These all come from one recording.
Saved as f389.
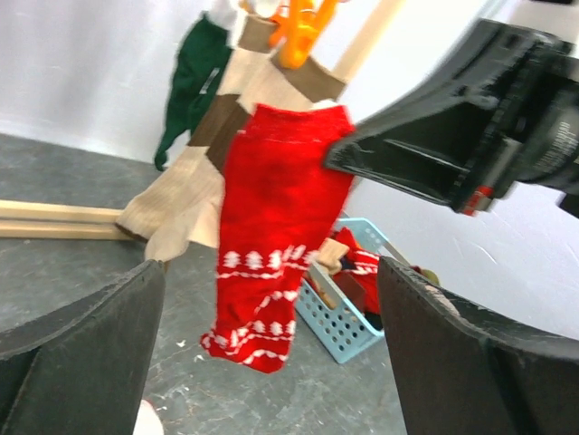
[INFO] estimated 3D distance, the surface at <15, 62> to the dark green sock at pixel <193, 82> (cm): 26.3
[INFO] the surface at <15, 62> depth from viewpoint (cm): 49.0
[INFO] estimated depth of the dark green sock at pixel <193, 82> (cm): 42.5
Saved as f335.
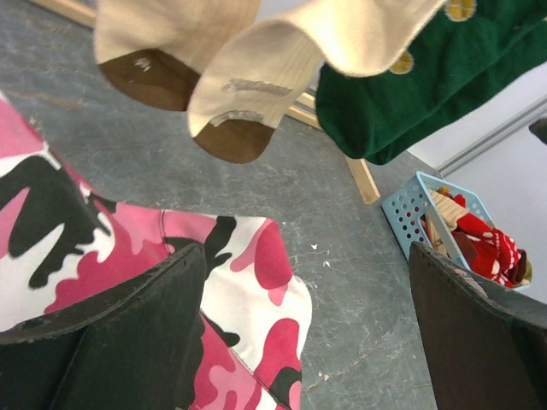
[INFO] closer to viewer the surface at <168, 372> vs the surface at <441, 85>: surface at <168, 372>
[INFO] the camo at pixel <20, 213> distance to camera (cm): 20.2
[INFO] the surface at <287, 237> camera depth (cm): 40.3
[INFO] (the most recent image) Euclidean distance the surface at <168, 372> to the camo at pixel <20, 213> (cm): 14.1
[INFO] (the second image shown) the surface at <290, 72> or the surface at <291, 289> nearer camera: surface at <290, 72>
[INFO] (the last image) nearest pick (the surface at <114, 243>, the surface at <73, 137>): surface at <114, 243>
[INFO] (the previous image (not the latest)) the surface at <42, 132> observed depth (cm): 55.2
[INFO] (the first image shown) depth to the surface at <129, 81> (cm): 58.5
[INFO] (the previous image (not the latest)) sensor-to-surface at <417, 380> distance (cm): 10.8
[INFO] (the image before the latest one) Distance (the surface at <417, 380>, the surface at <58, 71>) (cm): 59.8
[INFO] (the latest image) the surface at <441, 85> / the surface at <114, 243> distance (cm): 22.2
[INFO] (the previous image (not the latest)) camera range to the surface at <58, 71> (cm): 52.3
